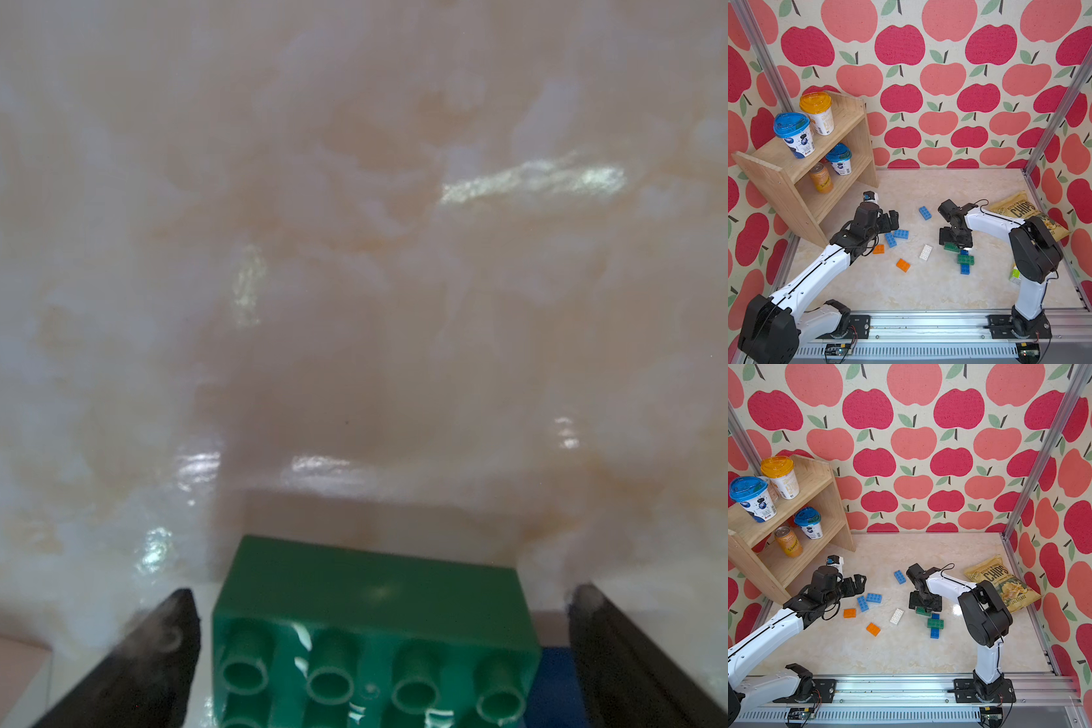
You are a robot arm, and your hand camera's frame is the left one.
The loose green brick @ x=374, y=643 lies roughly 0.5 in from the fingertips.
